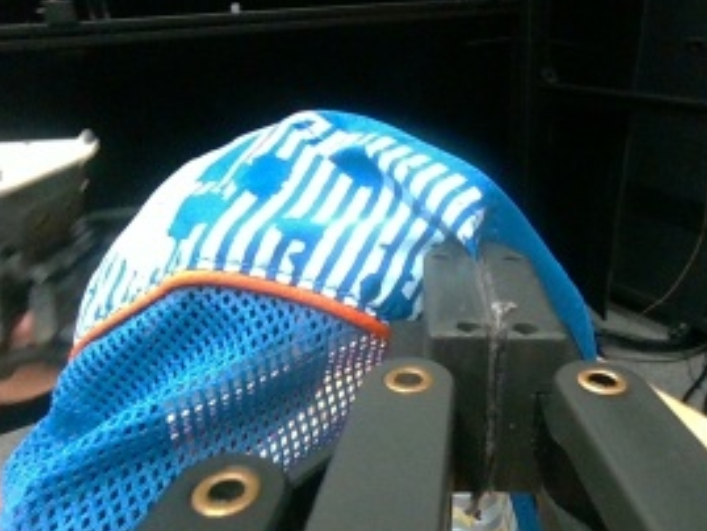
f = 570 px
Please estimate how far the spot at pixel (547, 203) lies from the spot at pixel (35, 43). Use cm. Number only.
129.2
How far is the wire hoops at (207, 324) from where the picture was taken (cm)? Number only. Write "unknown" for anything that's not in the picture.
unknown
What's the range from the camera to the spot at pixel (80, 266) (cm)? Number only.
33.5
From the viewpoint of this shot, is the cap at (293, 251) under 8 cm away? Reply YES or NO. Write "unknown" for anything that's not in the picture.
NO.
